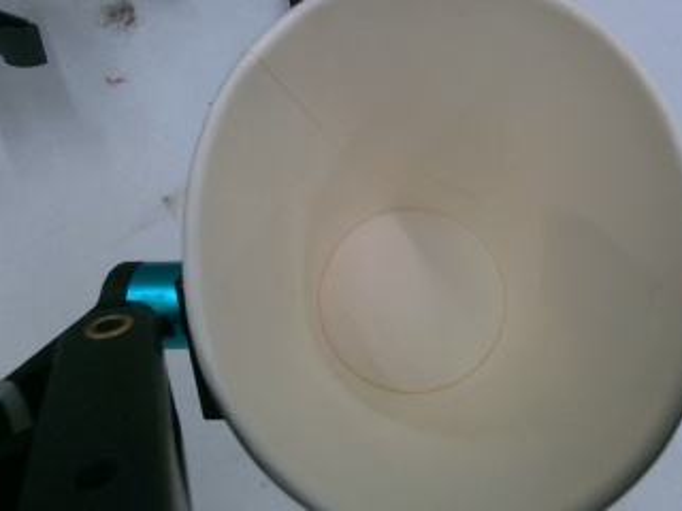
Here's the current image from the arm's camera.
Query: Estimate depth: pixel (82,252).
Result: Approximately 22.6 cm
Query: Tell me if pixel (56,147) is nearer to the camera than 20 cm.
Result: No
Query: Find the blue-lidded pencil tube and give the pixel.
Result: This photo doesn't show any blue-lidded pencil tube.
